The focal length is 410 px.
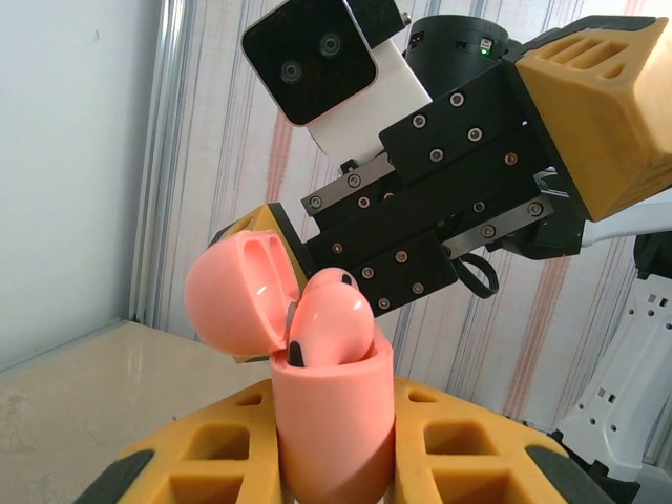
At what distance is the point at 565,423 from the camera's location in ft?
1.373

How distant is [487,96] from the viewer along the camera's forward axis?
15.3 centimetres

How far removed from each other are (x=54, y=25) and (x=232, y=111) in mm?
299

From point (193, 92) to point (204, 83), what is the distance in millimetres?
29

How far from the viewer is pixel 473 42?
0.219 meters

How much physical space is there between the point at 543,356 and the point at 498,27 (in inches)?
25.61

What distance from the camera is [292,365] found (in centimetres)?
6.7

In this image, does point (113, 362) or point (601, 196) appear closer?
point (601, 196)

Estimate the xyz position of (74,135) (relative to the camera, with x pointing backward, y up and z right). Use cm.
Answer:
(-70.2, 19.6, -44.7)

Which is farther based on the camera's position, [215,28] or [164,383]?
[215,28]

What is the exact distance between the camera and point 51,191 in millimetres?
689

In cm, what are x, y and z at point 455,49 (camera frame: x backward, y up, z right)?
(-22.1, 10.8, 6.7)

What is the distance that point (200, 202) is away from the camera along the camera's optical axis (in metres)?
0.834

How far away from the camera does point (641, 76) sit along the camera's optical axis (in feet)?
0.263

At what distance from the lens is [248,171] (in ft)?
2.632

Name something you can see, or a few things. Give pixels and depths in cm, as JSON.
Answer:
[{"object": "pink charging case", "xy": [334, 420], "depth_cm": 6.1}]

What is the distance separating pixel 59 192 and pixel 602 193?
81.0 cm

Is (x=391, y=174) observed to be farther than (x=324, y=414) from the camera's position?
Yes
